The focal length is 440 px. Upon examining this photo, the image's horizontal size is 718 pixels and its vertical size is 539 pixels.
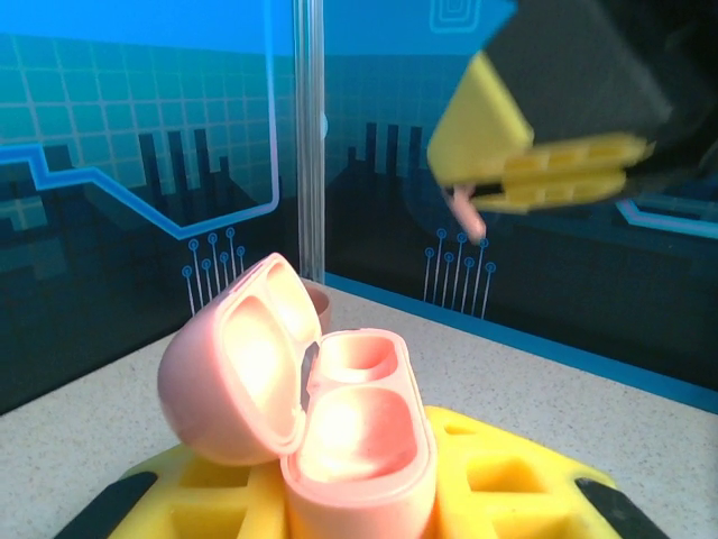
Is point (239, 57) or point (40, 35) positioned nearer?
point (40, 35)

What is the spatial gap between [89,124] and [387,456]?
59.3 cm

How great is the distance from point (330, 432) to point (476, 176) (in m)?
0.10

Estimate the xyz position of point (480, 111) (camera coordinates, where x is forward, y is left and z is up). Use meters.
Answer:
(0.134, -0.037, 0.048)

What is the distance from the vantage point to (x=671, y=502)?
0.42 m

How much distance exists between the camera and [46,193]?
1.627 ft

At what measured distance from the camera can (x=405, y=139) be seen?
72.7 centimetres

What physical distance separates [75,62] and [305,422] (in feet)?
1.92

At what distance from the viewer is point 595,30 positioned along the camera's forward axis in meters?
0.12

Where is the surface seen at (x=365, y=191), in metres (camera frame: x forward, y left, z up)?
(0.805, -0.011, 0.142)

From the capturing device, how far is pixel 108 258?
572 millimetres

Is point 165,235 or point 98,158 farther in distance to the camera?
point 165,235

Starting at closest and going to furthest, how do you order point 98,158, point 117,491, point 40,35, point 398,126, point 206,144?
point 117,491 → point 40,35 → point 98,158 → point 206,144 → point 398,126

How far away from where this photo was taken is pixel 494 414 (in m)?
0.52

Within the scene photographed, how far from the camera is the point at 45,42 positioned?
1.519ft

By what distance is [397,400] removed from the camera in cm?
7.2

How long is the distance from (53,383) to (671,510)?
0.70 m
